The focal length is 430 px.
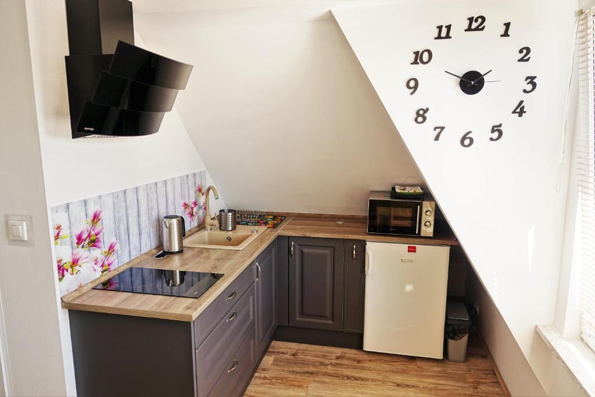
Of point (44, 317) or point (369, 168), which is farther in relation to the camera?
point (369, 168)

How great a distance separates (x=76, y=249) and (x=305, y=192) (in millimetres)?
1869

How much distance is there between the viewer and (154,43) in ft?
8.47

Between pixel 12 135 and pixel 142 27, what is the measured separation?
102 cm

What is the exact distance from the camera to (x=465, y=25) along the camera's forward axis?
2.16 m

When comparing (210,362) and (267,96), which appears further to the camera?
(267,96)

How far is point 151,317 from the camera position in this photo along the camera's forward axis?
1891 mm

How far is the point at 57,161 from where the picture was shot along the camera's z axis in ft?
6.21

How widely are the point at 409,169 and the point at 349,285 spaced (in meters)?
0.98

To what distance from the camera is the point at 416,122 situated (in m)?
2.31

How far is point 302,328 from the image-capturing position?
10.8 feet

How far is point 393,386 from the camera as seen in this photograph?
9.05 ft

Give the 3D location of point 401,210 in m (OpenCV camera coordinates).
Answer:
(0.74, 0.09, 3.00)

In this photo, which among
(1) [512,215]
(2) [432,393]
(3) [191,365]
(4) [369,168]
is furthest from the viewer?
(4) [369,168]

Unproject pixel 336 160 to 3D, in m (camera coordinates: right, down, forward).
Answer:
(0.29, -0.29, 3.17)

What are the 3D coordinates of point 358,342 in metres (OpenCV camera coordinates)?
(0.46, 1.09, 3.23)

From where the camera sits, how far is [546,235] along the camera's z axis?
2.23 m

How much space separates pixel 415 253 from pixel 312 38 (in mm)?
1570

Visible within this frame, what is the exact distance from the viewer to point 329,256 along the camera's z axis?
3.14 meters

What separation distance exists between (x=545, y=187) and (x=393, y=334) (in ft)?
4.85

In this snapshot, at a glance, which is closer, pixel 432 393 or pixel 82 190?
pixel 82 190

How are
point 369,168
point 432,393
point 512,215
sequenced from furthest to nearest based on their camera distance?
point 369,168 > point 432,393 > point 512,215

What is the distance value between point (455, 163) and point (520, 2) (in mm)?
841
